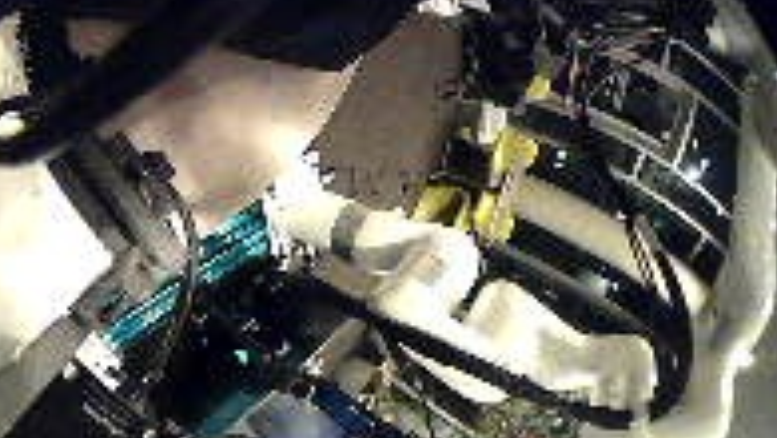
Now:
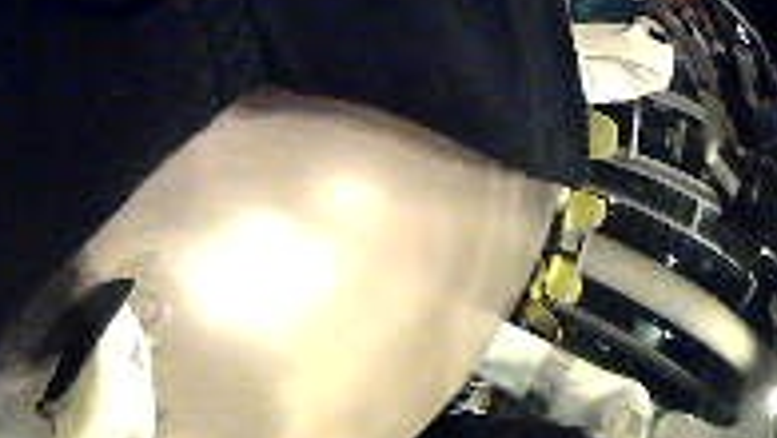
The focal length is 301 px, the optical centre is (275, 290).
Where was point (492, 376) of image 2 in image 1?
[301, 233]
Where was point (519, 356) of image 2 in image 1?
[319, 209]
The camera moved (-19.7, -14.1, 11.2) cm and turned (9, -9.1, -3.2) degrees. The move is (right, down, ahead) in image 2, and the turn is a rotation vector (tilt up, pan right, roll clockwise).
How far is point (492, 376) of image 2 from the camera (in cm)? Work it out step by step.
Same point in image 1: (301, 233)
Lens distortion: too large to triangulate
Depth ≈ 37.8 cm
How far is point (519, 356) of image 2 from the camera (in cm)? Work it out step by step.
Same point in image 1: (319, 209)
Lens distortion: too large to triangulate
Depth ≈ 34.4 cm
